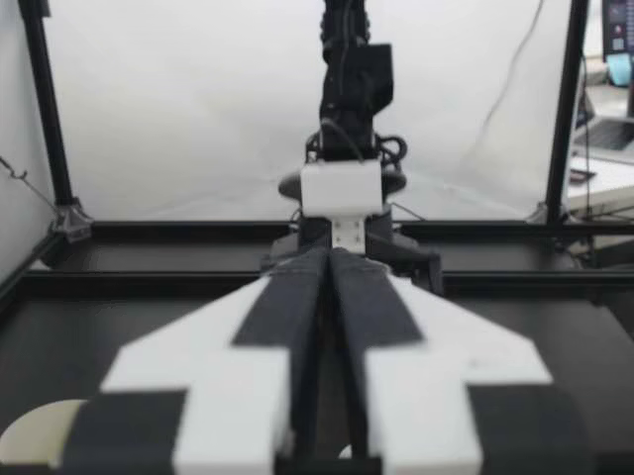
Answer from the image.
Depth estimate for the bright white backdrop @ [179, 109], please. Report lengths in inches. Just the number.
33.9
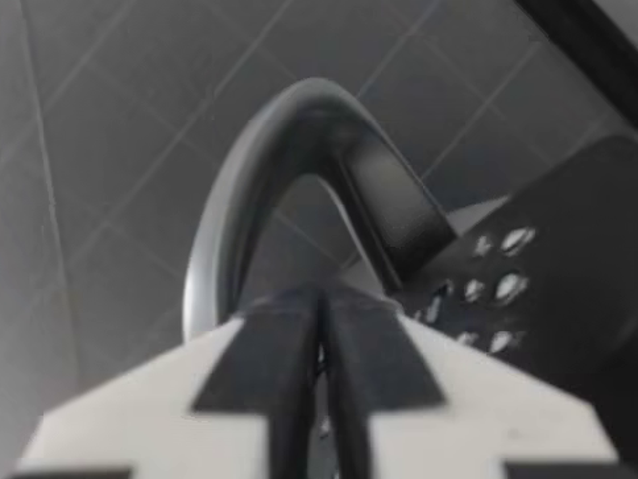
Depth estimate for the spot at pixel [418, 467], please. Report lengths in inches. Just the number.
2.4
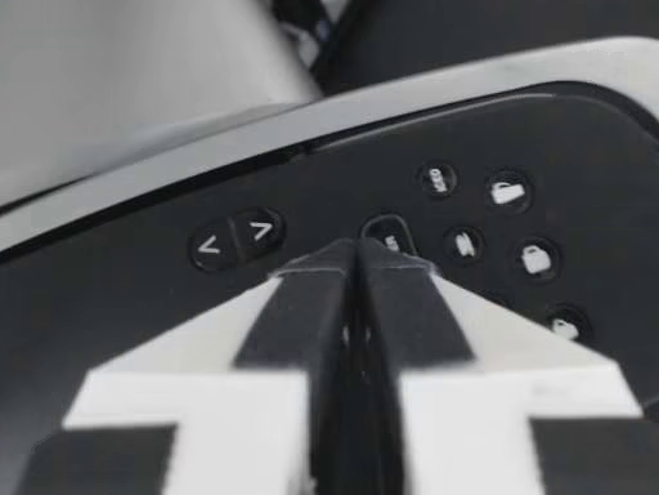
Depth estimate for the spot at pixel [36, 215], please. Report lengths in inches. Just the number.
7.8
